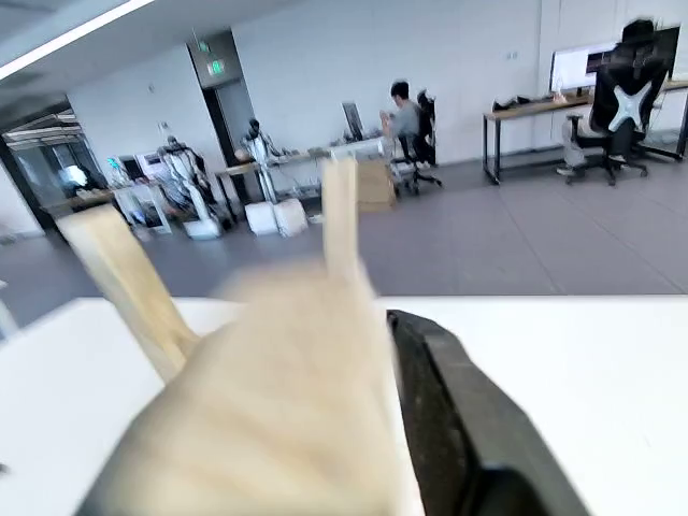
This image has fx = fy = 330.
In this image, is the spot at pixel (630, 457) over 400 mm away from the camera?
No.
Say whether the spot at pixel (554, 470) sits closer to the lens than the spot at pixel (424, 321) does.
Yes.
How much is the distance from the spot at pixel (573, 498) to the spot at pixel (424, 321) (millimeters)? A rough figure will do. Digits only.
46
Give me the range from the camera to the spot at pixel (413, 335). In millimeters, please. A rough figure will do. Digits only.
80
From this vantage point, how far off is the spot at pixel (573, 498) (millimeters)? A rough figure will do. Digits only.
48
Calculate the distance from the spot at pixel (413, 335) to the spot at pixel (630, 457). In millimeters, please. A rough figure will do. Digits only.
250
